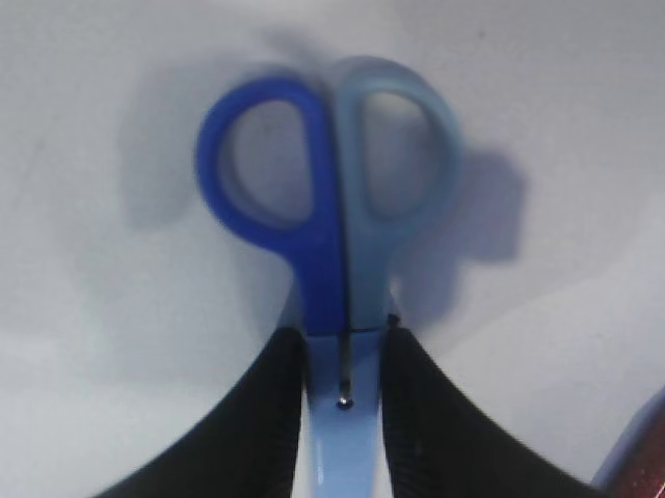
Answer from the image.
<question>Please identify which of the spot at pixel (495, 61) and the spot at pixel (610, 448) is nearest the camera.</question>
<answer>The spot at pixel (495, 61).</answer>
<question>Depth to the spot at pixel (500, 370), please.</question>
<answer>13.0 centimeters.</answer>
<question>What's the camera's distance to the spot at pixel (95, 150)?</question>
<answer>10.0 centimeters.</answer>
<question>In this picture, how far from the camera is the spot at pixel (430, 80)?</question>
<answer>10.2 centimeters.</answer>
